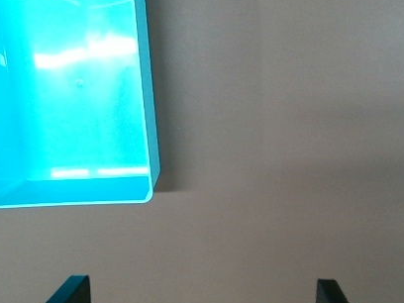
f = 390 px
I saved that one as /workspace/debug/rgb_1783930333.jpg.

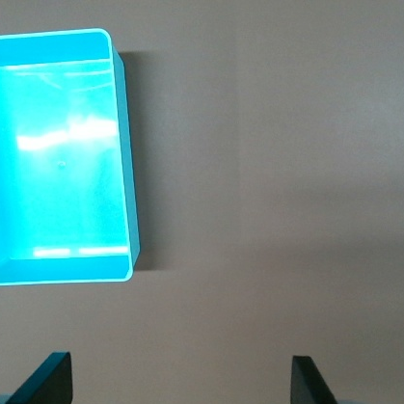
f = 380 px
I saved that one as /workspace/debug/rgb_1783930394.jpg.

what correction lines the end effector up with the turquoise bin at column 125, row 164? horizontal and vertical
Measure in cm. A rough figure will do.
left: 10 and up: 13
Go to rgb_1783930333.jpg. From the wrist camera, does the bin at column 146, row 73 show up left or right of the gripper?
left
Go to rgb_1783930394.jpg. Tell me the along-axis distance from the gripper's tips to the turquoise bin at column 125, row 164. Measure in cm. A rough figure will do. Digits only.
37
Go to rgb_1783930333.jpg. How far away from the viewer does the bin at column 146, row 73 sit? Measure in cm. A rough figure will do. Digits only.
54
